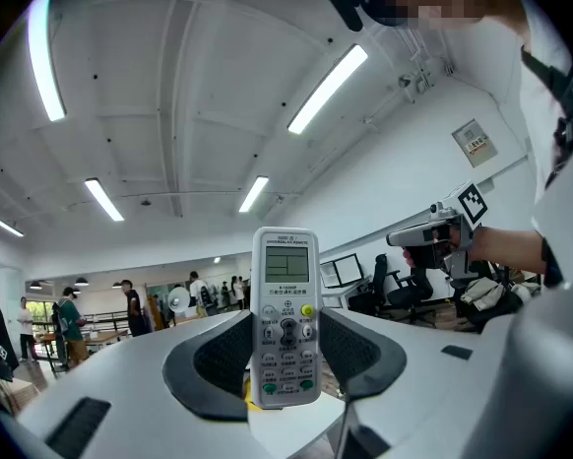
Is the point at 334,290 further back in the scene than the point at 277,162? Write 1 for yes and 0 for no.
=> 0
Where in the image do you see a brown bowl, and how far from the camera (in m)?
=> I can't tell, because I don't see any brown bowl.
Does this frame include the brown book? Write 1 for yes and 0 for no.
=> 0
